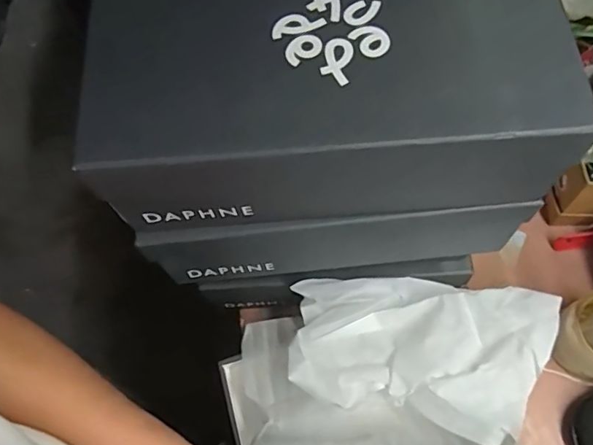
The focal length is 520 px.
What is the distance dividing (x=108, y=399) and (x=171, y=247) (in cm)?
11.2

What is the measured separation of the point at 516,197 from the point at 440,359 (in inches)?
8.29

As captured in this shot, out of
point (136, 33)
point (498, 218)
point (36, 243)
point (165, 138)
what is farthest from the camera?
point (36, 243)

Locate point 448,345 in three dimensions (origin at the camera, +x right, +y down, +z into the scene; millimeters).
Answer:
(152, 123, 509)

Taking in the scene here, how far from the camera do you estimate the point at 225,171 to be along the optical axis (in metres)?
0.311

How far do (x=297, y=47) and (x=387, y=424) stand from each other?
405 mm

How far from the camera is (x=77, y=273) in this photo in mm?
1533

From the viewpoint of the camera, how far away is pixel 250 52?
0.328 metres

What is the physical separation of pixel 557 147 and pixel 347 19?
15.1 centimetres

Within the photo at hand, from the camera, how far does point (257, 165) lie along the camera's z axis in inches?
12.08

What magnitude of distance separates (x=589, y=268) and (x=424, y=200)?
423 millimetres

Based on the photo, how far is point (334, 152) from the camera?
29.9cm

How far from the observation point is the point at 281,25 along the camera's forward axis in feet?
1.089

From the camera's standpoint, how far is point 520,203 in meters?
0.371

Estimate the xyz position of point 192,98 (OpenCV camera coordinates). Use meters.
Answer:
(-0.060, -0.073, 0.319)

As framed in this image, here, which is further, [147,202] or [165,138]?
[147,202]

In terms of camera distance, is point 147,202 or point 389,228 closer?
point 147,202

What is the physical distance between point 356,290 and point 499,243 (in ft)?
0.522

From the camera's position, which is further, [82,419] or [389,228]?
[389,228]

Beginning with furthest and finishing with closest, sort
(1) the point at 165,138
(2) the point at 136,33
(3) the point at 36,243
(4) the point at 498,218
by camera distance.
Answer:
(3) the point at 36,243, (4) the point at 498,218, (2) the point at 136,33, (1) the point at 165,138

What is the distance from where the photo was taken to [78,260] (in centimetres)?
152.4

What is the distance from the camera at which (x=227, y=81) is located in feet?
1.055

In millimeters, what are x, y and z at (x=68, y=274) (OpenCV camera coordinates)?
(-639, 149, 1535)
